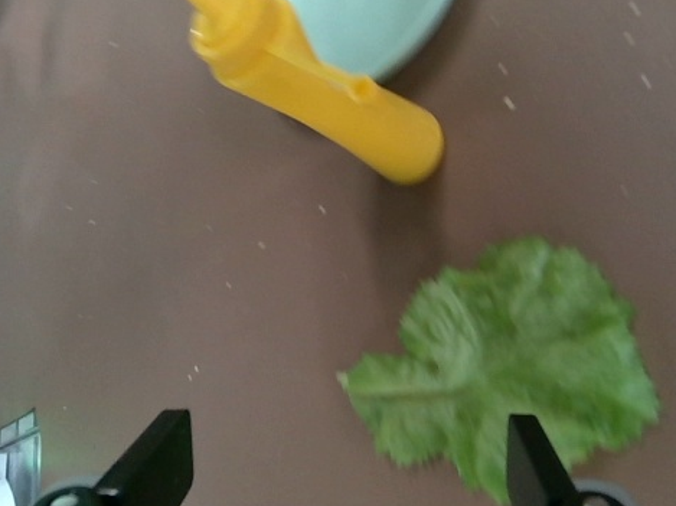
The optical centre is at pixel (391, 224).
Query: How far is the green lettuce leaf from the closed-fingertip point along each camera axis (x right, y down, z forward)? Report x, y, z in cm, measured from the fingertips.
Result: (7.5, -0.7, 10.6)
Query: Determine where the yellow squeeze bottle lies with respect to the gripper's fingertips, reporting x, y, z in cm with camera axes x right, y down, z forward.
Result: (-4.4, -13.3, 5.1)
